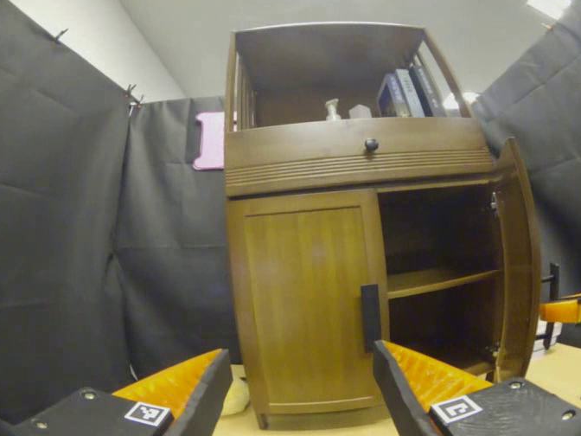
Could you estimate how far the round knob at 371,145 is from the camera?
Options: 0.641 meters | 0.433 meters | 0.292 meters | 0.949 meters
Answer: 0.433 meters
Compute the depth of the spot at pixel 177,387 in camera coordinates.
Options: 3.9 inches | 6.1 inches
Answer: 3.9 inches
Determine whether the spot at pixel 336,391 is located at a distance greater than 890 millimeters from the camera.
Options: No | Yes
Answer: No
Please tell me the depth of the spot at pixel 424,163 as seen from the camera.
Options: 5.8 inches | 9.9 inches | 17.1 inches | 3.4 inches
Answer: 17.1 inches
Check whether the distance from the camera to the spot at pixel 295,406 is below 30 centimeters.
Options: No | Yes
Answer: No
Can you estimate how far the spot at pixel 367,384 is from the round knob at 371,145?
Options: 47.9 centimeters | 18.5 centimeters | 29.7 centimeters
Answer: 47.9 centimeters
